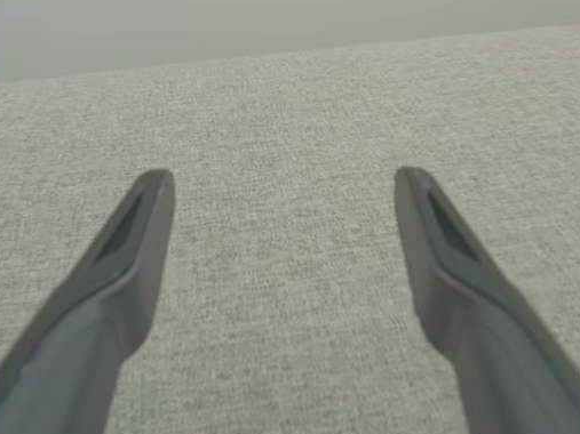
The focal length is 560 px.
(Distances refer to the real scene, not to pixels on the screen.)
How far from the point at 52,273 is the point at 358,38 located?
416 millimetres

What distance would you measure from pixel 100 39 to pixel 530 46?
1.212 feet

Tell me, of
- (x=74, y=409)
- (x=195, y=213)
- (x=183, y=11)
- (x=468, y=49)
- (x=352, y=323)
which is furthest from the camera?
(x=183, y=11)

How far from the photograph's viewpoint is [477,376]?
0.073 meters

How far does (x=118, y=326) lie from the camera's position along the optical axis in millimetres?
78

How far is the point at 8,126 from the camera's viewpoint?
234 millimetres

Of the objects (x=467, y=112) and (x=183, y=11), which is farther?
(x=183, y=11)

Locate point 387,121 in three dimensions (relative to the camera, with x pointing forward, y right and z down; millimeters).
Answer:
(223, 39, -39)

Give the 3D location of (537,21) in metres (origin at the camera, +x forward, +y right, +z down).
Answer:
(0.523, 0.237, -0.188)

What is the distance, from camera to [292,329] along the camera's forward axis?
149 millimetres

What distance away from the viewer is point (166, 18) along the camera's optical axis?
482 millimetres

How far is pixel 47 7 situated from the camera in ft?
1.525

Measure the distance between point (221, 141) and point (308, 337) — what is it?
3.78 inches

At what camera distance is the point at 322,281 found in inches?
6.32

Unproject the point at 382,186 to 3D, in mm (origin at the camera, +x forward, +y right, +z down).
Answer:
(191, 32, -11)

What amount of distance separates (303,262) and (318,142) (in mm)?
64

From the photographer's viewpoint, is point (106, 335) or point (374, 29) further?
point (374, 29)

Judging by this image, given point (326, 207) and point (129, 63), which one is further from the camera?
point (129, 63)

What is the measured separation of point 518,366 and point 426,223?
2.7cm

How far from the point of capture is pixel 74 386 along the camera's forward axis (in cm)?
6.8

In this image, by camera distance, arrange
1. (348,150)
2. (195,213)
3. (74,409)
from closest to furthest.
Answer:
(74,409) < (195,213) < (348,150)

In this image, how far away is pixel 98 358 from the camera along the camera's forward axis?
0.238ft
